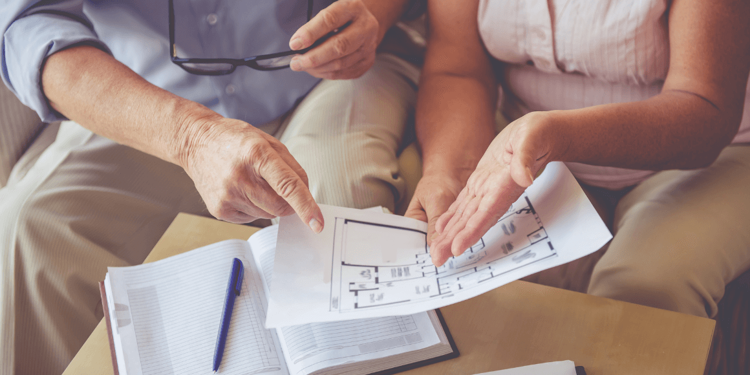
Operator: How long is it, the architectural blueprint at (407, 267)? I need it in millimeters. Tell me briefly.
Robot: About 263 millimeters, I think.
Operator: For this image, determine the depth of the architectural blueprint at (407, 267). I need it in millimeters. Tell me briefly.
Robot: 471 millimeters from the camera.
